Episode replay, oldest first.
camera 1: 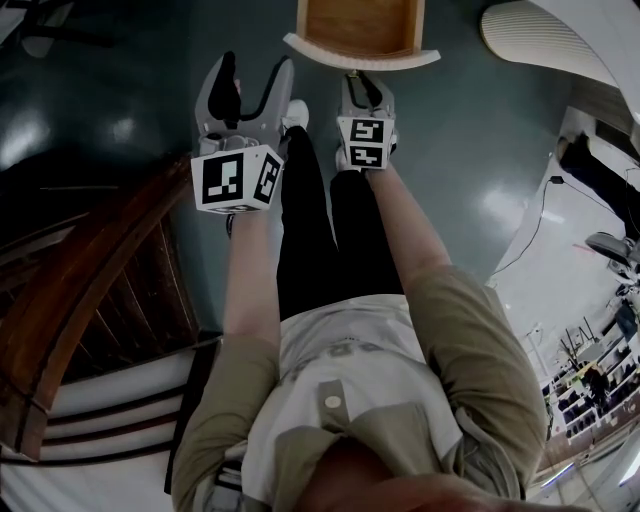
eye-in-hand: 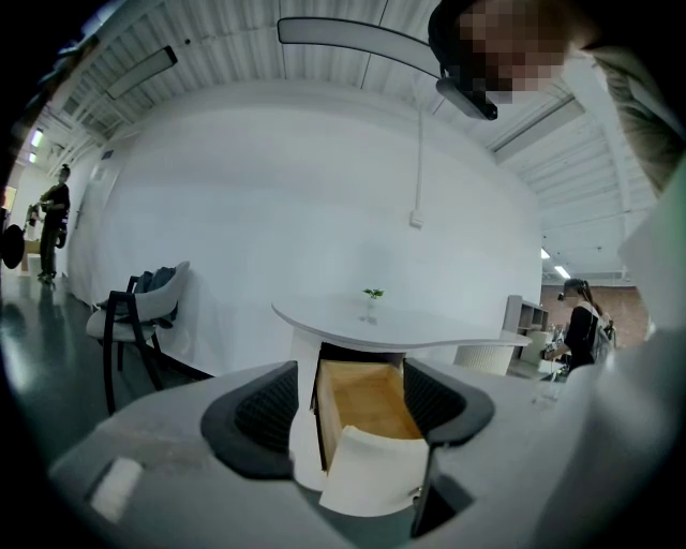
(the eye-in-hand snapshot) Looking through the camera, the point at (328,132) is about 0.879 m away.
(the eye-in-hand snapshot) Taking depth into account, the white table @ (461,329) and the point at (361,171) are 1.290 m apart.
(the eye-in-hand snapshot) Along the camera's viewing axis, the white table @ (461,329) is 1.001 m out.
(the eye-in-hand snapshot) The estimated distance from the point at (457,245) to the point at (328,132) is 1.188 m.
